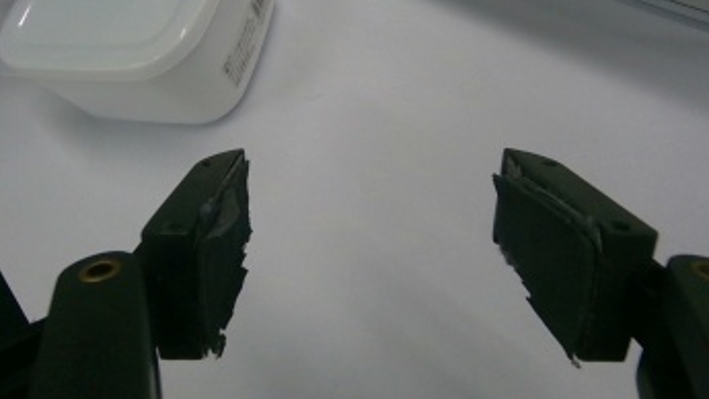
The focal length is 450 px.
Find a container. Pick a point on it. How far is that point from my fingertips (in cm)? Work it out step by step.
Where the fingertips would meet: pixel (369, 182), depth: about 11.2 cm
Container: pixel (136, 3), depth: about 21.0 cm
Forward = object depth - fingertip depth = 21.0 - 11.2 = 9.8 cm
Right of the fingertips: about -10.2 cm
Down from the fingertips: about -7.8 cm
Total distance = sqrt(forward^2 + right^2 + down^2) = sqrt(9.8^2 + (-10.2)^2 + (-7.8)^2) = 16.2 cm
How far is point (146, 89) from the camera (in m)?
0.209
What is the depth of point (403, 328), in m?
0.178
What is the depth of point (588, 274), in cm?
6.9
